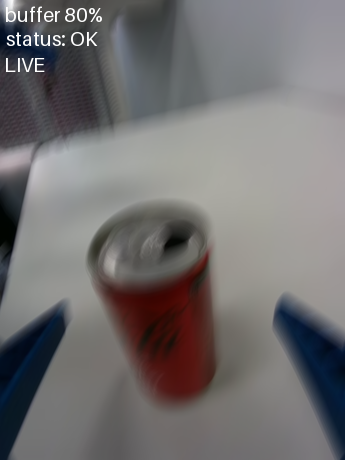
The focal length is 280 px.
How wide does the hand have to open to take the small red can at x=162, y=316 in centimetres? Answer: 4.7
